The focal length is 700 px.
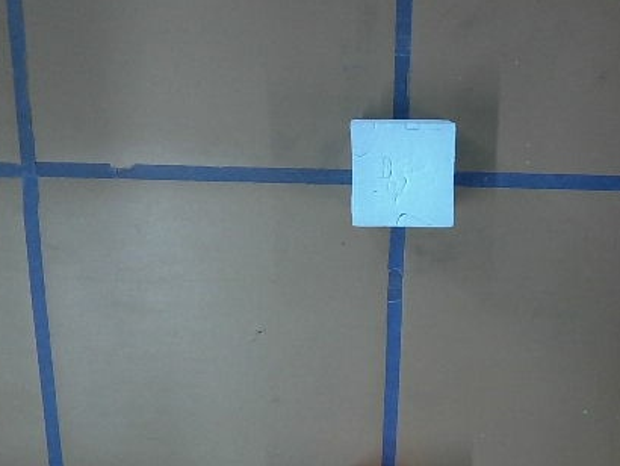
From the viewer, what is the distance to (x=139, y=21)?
0.46 meters

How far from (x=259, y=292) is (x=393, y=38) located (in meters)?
0.19

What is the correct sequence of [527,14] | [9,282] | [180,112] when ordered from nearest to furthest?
[527,14] < [180,112] < [9,282]

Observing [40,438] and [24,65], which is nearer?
[24,65]

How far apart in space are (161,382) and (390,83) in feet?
0.86

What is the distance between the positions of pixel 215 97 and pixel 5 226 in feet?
0.56

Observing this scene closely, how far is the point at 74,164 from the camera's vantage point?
478 millimetres

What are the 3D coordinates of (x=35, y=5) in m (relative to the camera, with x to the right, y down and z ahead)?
(-0.170, -0.141, 0.460)

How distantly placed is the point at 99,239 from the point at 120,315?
55 millimetres

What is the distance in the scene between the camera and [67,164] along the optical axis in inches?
18.85

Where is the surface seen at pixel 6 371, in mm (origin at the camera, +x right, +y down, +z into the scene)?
(-216, 99, 516)

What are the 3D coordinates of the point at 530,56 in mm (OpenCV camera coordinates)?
(137, -110, 431)

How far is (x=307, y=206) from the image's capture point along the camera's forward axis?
467 millimetres

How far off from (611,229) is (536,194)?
0.184 ft

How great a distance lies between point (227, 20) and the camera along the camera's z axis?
1.470 feet

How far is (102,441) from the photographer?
0.52 metres

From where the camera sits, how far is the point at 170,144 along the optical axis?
1.536ft

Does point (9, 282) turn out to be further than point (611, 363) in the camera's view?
Yes

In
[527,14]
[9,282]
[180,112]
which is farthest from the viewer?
[9,282]

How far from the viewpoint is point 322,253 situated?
472 mm

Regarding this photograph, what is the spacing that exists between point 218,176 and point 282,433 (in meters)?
0.19

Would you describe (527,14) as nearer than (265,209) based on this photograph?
Yes

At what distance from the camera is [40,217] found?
0.49 meters
